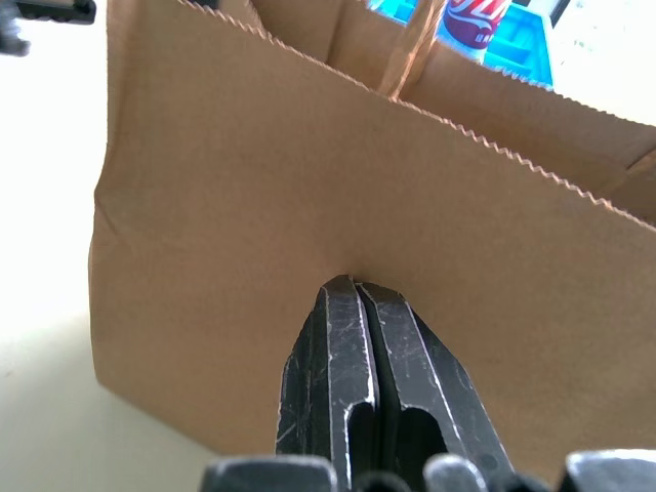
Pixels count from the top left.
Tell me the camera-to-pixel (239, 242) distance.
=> About 10.7 cm.
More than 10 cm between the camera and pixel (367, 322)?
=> No.
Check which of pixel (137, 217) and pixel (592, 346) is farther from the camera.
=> Pixel (137, 217).
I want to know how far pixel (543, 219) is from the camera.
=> About 8.0 cm.
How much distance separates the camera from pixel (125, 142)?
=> About 10.5 cm.
